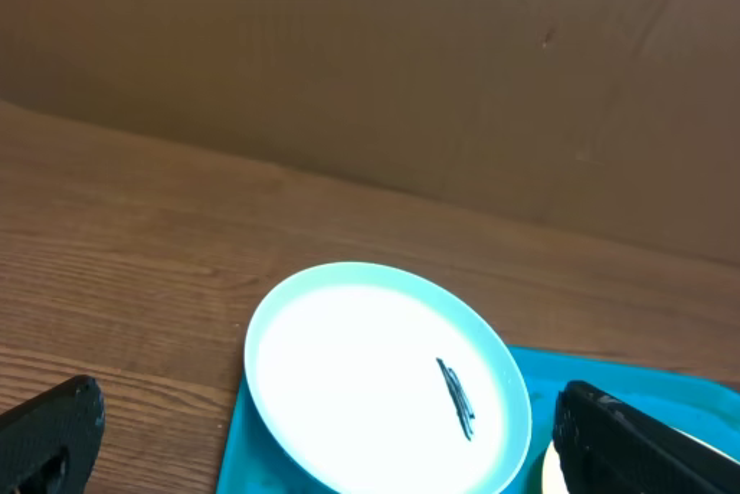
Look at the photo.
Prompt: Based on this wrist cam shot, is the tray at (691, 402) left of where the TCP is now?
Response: No.

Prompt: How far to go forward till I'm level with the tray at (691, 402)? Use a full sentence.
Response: The approach-axis offset between the TCP and the tray at (691, 402) is 206 mm.

